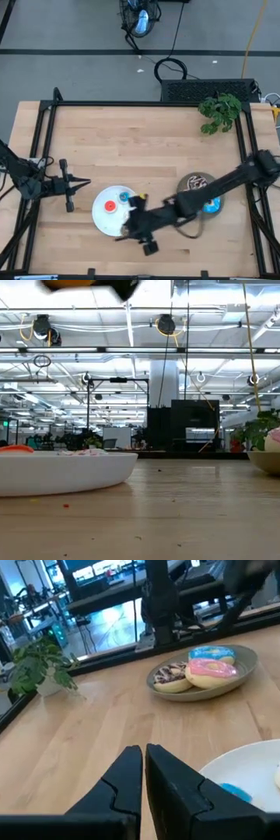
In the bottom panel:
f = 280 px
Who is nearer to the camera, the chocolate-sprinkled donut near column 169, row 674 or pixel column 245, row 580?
Pixel column 245, row 580 is closest.

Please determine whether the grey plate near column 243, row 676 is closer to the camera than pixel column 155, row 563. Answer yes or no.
yes

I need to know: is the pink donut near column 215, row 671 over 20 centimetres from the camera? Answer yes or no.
yes

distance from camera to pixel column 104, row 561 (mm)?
Around 1137 millimetres.

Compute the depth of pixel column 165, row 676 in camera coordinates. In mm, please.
It's 512 millimetres away.

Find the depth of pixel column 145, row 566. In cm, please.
Depth: 62.5 centimetres.

